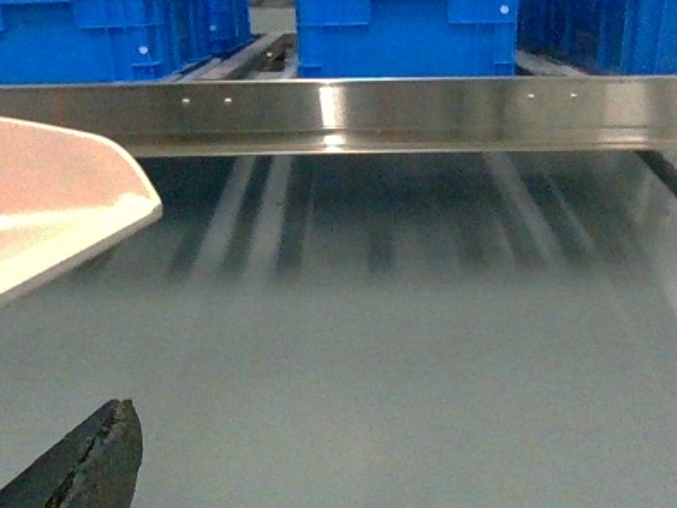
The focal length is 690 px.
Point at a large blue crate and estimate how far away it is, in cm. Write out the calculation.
Pixel: (387, 16)
Edges: (298, 21), (517, 17)
Apparent size = sqrt((517 - 298)**2 + (21 - 17)**2) = 219 px
Physical size ~ 29.4 cm
Distance from the camera = focal length * physical size / apparent size = 690 * 29.4 / 219 = 92.6 cm
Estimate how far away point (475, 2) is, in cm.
92.8
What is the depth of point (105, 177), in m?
0.29
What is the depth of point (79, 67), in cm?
102.0
